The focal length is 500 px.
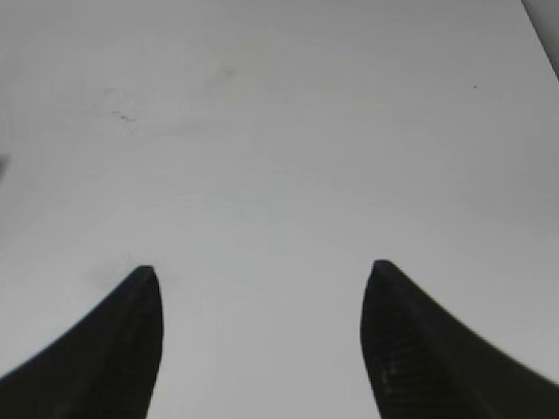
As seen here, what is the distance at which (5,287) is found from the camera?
34.1cm

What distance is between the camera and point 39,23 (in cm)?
51.8

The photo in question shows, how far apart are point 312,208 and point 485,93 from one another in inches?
8.48

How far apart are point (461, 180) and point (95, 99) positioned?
0.325 meters

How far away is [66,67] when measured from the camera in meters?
0.478

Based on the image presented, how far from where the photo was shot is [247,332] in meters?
0.329

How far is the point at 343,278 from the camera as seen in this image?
0.354 m

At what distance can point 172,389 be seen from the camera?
0.306 metres

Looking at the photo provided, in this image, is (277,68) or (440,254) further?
(277,68)

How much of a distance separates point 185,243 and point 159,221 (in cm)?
2.9

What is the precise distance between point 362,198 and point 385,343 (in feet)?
0.973

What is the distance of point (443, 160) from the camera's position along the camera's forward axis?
1.386 feet

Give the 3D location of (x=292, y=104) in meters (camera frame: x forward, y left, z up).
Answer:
(0.458, -0.012, 0.096)

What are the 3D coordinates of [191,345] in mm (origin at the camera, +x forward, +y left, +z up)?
(322, 56, -86)

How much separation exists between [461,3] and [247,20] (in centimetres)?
24.1

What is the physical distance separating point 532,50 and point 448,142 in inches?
6.72

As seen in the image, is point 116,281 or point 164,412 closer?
point 164,412

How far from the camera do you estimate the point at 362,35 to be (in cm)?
52.5

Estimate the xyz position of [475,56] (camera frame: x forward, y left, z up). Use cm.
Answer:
(50.7, -19.5, 15.2)

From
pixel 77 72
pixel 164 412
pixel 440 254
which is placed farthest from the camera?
pixel 77 72

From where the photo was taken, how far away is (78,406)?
0.068m

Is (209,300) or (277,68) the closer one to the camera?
(209,300)

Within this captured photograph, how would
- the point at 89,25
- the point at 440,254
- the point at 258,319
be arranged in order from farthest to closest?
the point at 89,25 > the point at 440,254 > the point at 258,319
